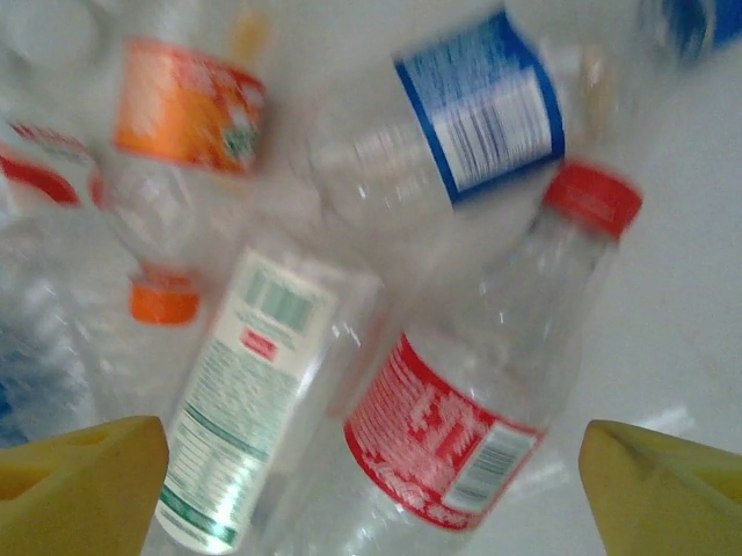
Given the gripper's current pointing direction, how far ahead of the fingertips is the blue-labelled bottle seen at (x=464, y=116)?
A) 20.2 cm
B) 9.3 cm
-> B
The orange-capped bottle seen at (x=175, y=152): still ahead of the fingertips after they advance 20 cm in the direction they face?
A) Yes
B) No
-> B
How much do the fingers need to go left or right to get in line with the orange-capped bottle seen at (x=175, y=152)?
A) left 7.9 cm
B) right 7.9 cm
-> A
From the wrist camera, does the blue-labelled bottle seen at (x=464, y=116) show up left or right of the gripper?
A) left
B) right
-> B
